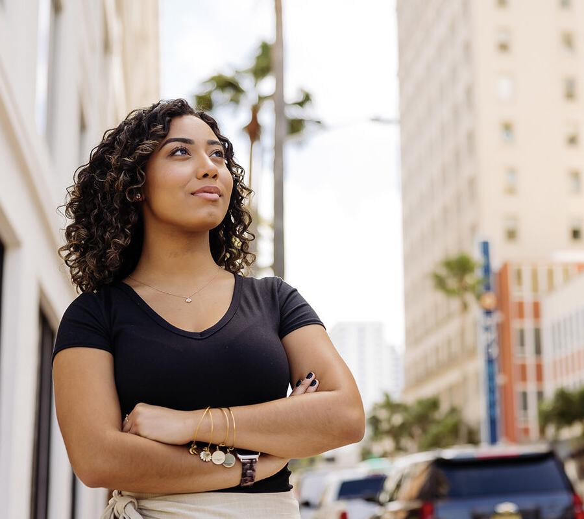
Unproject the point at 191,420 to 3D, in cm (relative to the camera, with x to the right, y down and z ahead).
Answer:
(-26, 41, 270)

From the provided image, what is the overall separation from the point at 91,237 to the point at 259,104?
83.9 feet

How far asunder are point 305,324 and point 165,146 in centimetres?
65

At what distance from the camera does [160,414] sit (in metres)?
2.68

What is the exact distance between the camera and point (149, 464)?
2658 millimetres

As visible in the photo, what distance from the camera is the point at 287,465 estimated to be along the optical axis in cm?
296

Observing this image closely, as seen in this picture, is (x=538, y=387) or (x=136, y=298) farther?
(x=538, y=387)

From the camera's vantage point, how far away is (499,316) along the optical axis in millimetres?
74812

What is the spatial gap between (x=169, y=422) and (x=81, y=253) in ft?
2.25

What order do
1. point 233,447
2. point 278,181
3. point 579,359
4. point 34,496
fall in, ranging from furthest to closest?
point 579,359
point 278,181
point 34,496
point 233,447

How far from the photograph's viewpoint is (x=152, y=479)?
8.72ft

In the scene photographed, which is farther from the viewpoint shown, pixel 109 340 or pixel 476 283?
pixel 476 283

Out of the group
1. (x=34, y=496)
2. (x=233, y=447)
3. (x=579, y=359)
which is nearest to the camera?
(x=233, y=447)

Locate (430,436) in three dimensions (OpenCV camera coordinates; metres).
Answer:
(9.70, 12.43, 74.00)

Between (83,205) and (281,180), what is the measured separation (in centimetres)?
1277

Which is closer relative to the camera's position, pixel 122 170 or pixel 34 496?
pixel 122 170

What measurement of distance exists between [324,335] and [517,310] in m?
71.9

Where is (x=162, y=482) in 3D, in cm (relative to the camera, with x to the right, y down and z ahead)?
(-33, 56, 266)

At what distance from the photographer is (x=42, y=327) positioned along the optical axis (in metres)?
10.8

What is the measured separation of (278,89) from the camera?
53.8 feet

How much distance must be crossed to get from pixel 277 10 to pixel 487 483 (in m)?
9.62

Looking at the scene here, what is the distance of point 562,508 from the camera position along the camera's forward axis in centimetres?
983

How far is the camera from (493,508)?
9.79 meters
